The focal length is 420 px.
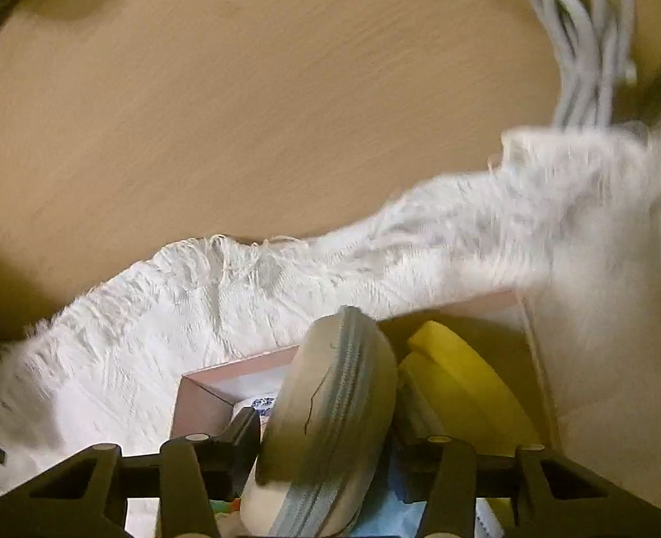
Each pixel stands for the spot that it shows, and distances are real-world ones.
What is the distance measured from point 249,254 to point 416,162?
0.118m

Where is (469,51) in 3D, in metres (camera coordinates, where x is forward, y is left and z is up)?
(0.186, -0.070, 0.111)

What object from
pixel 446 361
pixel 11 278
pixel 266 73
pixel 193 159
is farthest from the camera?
pixel 11 278

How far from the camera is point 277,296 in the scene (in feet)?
0.893

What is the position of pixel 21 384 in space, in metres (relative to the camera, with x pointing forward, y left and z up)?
(0.331, 0.310, -0.106)

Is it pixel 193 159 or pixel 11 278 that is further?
pixel 11 278

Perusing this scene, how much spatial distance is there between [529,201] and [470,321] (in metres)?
0.063

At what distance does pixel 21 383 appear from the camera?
0.331 m

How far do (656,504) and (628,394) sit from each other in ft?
0.183

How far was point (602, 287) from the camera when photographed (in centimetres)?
18.7

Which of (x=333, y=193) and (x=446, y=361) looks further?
(x=333, y=193)

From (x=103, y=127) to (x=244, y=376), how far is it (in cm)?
17.3

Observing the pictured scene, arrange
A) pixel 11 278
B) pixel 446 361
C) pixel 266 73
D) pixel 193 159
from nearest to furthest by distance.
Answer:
1. pixel 446 361
2. pixel 266 73
3. pixel 193 159
4. pixel 11 278

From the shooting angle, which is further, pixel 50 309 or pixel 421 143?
pixel 50 309

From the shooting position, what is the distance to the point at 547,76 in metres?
0.188

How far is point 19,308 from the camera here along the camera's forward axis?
0.341m

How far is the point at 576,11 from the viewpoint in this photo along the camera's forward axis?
12.4 cm

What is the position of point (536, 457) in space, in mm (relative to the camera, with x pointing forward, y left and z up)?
(78, -45, -40)

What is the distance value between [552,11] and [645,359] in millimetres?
164

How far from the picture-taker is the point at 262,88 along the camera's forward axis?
207mm

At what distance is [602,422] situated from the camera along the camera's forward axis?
162mm

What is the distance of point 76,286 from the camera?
31.9cm

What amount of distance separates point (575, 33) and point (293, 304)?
0.732ft
